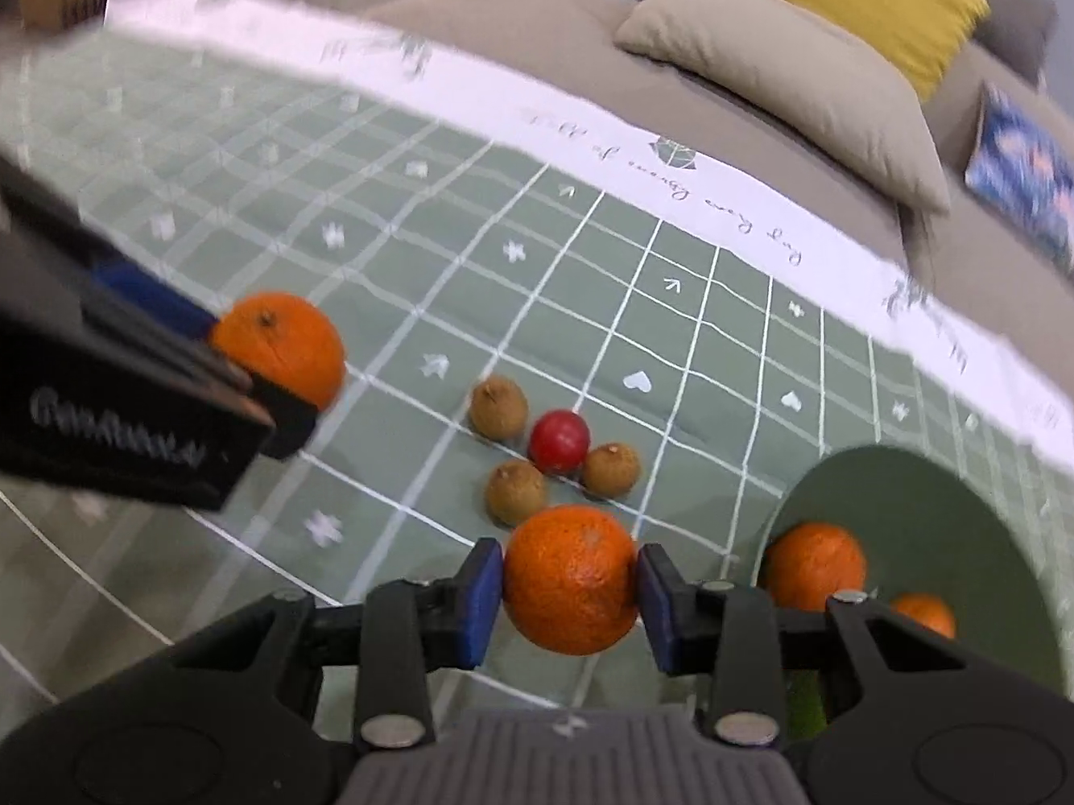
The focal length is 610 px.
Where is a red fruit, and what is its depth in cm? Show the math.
Position in the image: (560, 435)
Endpoints: (559, 410), (559, 473)
Apparent size = 473 − 410 = 63 px
Actual size ≈ 2.8 cm
Depth = focal length × actual size ÷ apparent size = 610 × 2.8 ÷ 63 = 27.1 cm
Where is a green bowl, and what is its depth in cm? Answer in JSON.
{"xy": [927, 534], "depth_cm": 25.5}
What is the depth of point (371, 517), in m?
0.23
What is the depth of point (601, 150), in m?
0.47
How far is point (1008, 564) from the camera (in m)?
0.23
